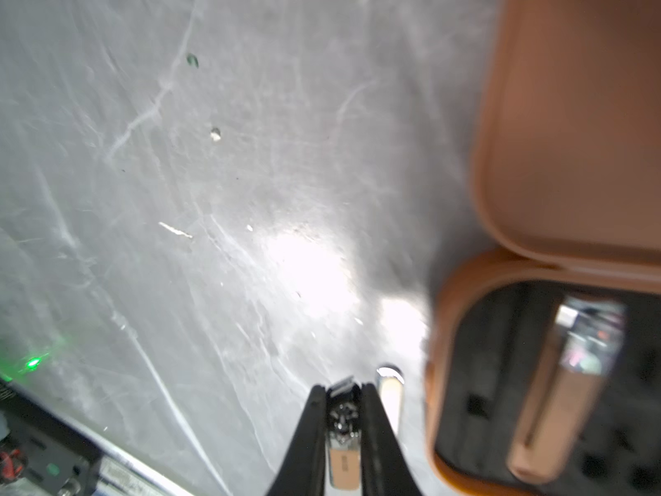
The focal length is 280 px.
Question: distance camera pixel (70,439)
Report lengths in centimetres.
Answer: 20.7 centimetres

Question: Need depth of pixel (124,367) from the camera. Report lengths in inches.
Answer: 7.1 inches

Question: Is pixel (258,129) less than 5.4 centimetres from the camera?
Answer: no

